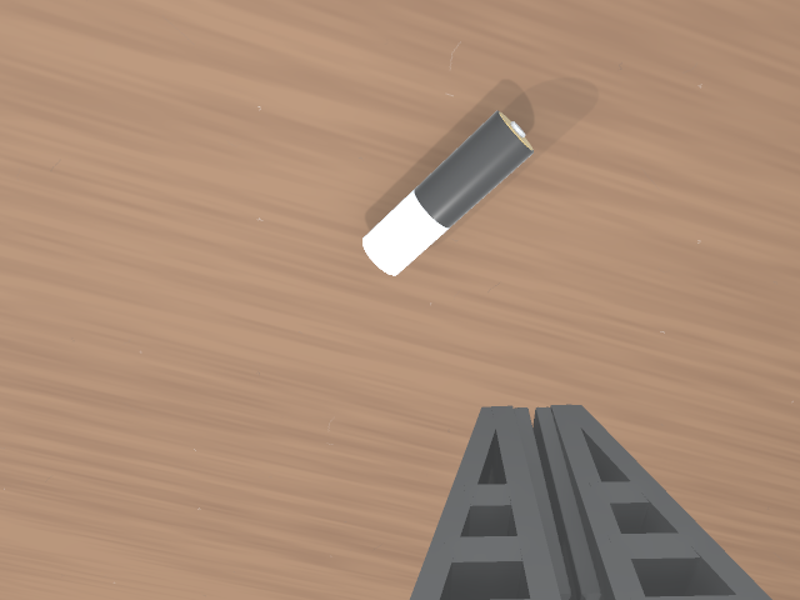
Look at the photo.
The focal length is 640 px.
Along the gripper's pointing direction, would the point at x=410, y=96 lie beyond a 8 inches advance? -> no
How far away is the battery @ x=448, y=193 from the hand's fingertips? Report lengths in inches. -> about 4.8 inches
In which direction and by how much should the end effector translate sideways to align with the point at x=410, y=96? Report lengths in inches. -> left by 0.6 inches
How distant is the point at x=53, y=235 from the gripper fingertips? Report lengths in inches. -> about 8.3 inches
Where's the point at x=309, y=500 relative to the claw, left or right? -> left
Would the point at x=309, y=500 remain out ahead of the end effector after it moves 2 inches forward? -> yes
